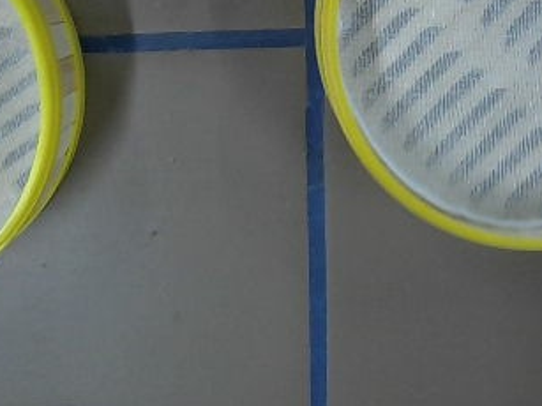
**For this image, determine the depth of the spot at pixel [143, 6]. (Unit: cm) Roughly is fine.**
44 cm

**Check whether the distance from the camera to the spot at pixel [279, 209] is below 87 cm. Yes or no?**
yes

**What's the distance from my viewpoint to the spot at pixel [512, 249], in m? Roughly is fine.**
0.48 m

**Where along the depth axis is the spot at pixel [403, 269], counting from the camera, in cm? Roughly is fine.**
48 cm

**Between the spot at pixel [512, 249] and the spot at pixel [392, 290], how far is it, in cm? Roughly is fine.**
7 cm

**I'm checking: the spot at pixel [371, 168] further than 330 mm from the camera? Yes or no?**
yes

